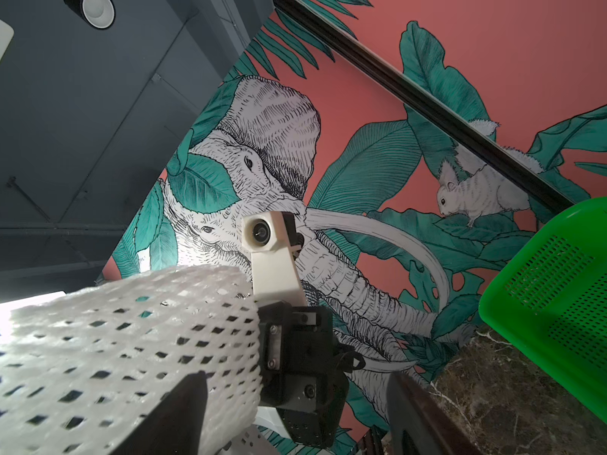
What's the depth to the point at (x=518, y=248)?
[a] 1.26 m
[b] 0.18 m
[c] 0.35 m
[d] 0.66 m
[d]
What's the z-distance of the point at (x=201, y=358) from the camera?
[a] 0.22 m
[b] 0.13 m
[b]
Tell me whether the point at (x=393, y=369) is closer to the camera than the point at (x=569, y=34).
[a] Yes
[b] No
[b]
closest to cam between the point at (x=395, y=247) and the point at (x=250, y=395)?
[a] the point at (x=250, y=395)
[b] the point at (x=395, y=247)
[a]
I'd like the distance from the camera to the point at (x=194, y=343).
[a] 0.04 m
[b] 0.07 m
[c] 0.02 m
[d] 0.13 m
[d]
